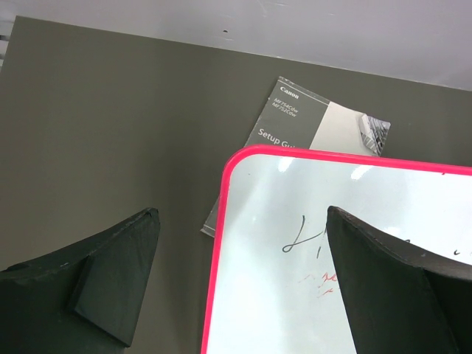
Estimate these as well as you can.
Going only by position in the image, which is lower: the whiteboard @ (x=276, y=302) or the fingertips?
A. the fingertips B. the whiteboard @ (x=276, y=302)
B.
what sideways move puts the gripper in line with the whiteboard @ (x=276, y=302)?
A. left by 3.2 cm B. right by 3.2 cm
B.
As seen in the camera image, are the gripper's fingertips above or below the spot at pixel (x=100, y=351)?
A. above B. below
A.
